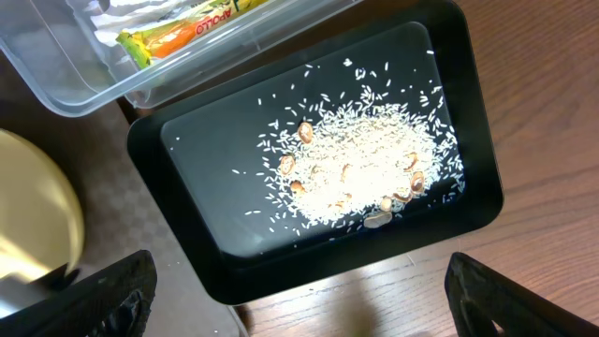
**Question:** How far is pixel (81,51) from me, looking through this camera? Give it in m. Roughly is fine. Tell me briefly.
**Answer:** Pixel (81,51) sits 0.23 m from the camera.

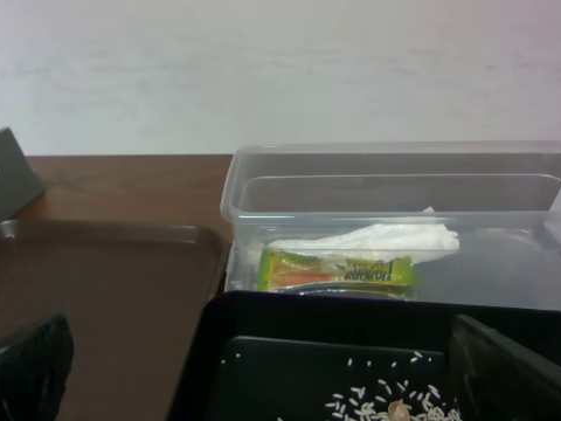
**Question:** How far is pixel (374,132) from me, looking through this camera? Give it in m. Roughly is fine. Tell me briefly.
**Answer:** Pixel (374,132) sits 0.60 m from the camera.

